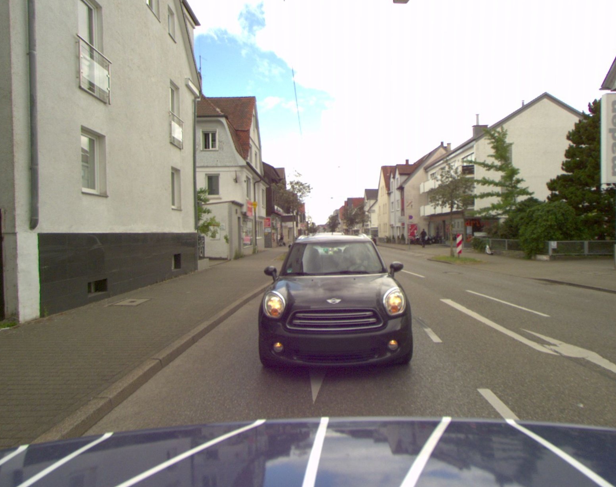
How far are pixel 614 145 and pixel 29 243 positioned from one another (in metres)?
16.5

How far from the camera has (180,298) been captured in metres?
9.28

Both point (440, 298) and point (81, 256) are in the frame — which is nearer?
point (81, 256)

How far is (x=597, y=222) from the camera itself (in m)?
16.6

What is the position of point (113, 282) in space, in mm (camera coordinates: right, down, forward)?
(-4539, 898, 8750)

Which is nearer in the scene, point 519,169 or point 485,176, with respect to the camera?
point 519,169

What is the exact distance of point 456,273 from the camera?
47.9 ft

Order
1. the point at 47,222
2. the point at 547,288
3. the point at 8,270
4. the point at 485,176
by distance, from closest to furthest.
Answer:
1. the point at 8,270
2. the point at 47,222
3. the point at 547,288
4. the point at 485,176

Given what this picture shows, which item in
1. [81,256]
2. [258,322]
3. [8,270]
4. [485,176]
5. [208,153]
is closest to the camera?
[258,322]

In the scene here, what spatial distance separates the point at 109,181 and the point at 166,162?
11.0 ft

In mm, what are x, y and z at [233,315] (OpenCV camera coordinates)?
(-1500, 1467, 7475)

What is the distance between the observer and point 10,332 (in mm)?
5987

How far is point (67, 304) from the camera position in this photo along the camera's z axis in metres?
7.23

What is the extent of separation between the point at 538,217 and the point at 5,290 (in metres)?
19.7

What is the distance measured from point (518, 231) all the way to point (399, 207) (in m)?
30.1

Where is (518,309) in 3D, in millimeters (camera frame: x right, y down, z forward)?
(4578, 1423, 7610)

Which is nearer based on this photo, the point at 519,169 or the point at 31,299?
the point at 31,299

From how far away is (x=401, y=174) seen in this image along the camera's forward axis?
46660mm

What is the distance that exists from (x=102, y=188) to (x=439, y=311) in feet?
26.1

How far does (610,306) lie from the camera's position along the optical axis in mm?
7801

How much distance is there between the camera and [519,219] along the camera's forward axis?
722 inches

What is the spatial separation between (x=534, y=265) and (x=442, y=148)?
31190 millimetres

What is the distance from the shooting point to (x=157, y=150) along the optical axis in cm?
1112
